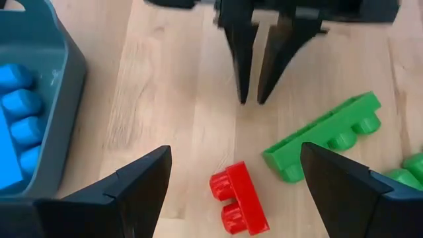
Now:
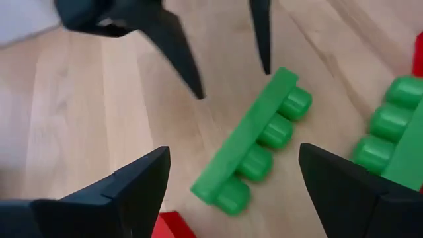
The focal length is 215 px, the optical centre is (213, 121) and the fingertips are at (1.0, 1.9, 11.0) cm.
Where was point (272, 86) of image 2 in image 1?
[356, 105]
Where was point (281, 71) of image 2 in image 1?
[370, 95]
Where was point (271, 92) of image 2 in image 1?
[353, 110]
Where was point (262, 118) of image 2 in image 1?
[337, 126]
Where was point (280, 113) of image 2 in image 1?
[352, 128]
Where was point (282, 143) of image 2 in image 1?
[342, 150]
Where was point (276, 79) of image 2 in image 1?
[363, 100]
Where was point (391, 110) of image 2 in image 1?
out of view
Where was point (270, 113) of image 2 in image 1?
[345, 126]
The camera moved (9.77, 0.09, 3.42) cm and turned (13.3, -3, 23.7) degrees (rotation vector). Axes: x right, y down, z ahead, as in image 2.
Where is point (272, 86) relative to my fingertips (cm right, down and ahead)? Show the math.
Same point in image 1: (356, 105)
Lens distortion: small
Without the rotation = (356, 105) rotated by (-13.3, 3, -23.7) degrees = (360, 94)
Shift in x = 360 - 272 = 88 px
Pixels from centre = 360 - 213 = 147 px
Depth = (focal length · move right - pixels from centre · move ahead) / shift = (215 · 9.77 - 147 · 3.42) / 88 = (2100.55 - 502.74) / 88 = 1597.81 / 88 = 18.2 cm
Right of the camera = (x - centre x) · depth / focal length = (272 - 213) · 18.2 / 215 = 5.0 cm
Down from the camera = (y - centre y) · depth / focal length = (86 - 121) · 18.2 / 215 = -3.0 cm
Offset = (right, down, depth) - fingertips = (5.0, -3.0, 18.2) - (1.0, 1.9, 11.0) = (4.0, -4.9, 7.2) cm
Between the fingers? no
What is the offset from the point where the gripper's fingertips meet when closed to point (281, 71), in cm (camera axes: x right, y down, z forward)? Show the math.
Same point in image 1: (370, 95)
Lens distortion: small
Without the rotation = (370, 95) rotated by (-13.3, 3, -23.7) degrees = (368, 80)
Shift in x = 368 - 281 = 87 px
Pixels from centre = 368 - 213 = 155 px
Depth = (focal length · move right - pixels from centre · move ahead) / shift = (215 · 9.77 - 155 · 3.42) / 87 = (2100.55 - 530.1) / 87 = 1570.45 / 87 = 18.1 cm
Right of the camera = (x - centre x) · depth / focal length = (281 - 213) · 18.1 / 215 = 5.7 cm
Down from the camera = (y - centre y) · depth / focal length = (71 - 121) · 18.1 / 215 = -4.2 cm
Offset = (right, down, depth) - fingertips = (5.7, -4.2, 18.1) - (1.0, 1.9, 11.0) = (4.7, -6.1, 7.1) cm
Between the fingers? no
